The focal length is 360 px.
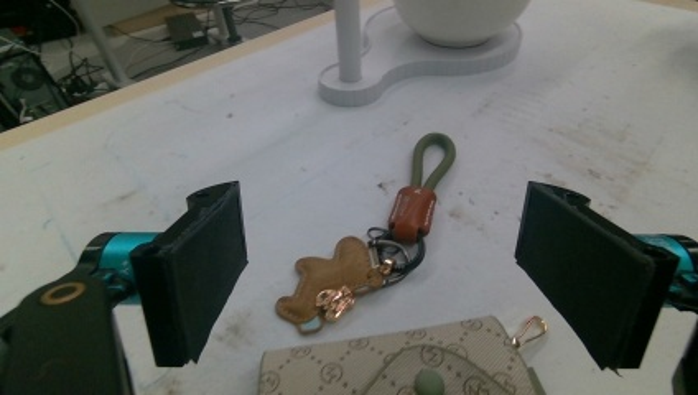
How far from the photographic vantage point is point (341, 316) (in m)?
0.178

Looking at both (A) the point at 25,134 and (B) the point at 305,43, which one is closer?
(A) the point at 25,134

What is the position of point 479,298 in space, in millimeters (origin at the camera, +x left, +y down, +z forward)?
(-67, 52, 183)

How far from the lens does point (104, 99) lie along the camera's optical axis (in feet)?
1.121

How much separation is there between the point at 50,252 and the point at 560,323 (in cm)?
28.5

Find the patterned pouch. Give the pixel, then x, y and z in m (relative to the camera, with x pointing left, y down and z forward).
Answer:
(404,366), at (-0.020, 0.061, 0.129)

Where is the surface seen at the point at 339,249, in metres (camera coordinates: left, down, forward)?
(0.005, 0.029, 0.201)

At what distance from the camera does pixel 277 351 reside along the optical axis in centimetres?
15.0

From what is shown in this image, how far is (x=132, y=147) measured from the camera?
282 millimetres

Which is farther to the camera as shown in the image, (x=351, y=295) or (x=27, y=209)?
(x=27, y=209)

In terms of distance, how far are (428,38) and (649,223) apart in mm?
241

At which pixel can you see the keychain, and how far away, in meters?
(376, 247), 0.201 meters

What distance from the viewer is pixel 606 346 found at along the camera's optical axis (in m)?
0.072

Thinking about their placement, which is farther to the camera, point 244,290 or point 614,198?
point 614,198

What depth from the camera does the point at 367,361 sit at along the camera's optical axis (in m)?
0.138

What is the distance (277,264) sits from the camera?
0.659 ft

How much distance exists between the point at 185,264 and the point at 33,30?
9.061ft

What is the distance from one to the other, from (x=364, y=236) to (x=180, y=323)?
150 mm

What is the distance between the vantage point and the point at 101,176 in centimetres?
25.8
